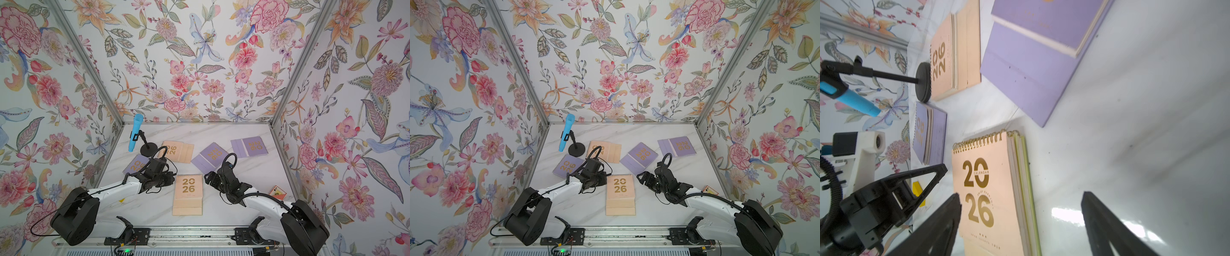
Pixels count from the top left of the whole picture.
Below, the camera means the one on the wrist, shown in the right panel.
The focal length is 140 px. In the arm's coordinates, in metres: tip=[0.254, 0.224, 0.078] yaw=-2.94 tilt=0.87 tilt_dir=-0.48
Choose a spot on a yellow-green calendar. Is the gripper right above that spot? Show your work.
Yellow-green calendar: pixel (1028, 177)
Spot straight below the gripper: (1066, 178)
Gap right in the image ≈ -0.044 m
Gap up in the image ≈ -0.006 m
Image right, in the arm's axes = (cos(yaw), sin(yaw)) = (cos(-2.94), sin(-2.94)) = (-0.980, -0.200)
Image up, in the arm's axes = (-sin(yaw), cos(yaw)) = (0.200, -0.980)
Move = gap right × image right + gap up × image up = -0.044 × (-0.980, -0.200) + (-0.006) × (0.200, -0.980) = (0.042, 0.015) m
Goal = tip + move = (0.254, 0.224) + (0.042, 0.015) = (0.296, 0.239) m
Length of the move = √(0.042² + 0.015²) = 0.045 m
Lined up (within 0.02 m)? 0.045 ≥ 0.02, so no
